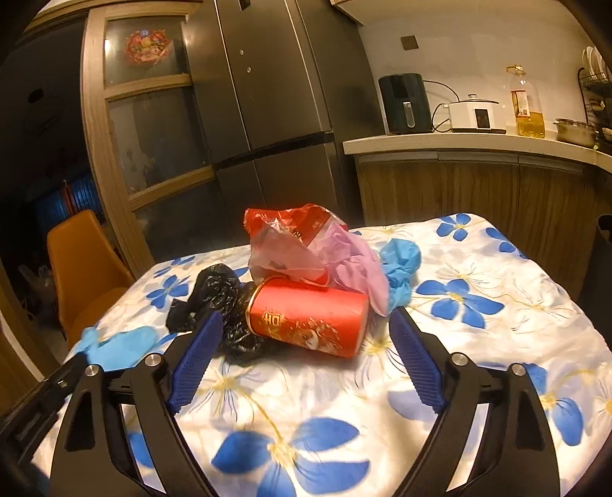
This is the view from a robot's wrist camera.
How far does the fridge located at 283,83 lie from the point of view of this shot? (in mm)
684mm
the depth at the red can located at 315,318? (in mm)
162mm
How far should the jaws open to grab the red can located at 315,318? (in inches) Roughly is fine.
2in
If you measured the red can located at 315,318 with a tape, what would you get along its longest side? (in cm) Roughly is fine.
9cm
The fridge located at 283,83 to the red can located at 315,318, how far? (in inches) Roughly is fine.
33in
